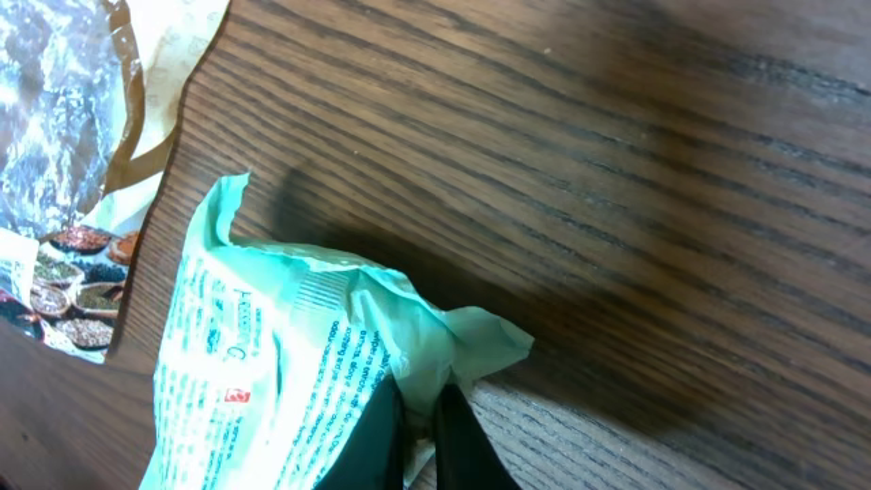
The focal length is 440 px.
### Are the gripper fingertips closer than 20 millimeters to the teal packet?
no

